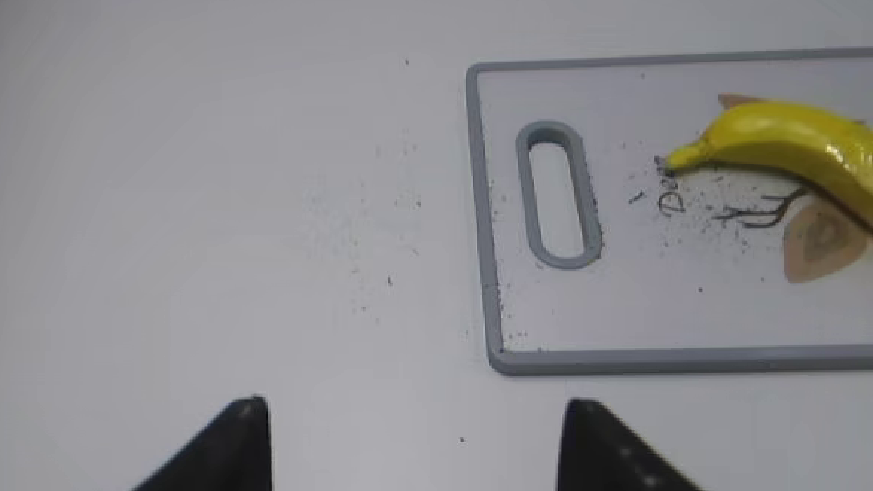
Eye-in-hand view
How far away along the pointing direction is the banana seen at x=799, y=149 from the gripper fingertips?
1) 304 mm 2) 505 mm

1

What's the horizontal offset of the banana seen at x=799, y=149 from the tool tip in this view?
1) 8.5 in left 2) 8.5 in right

2

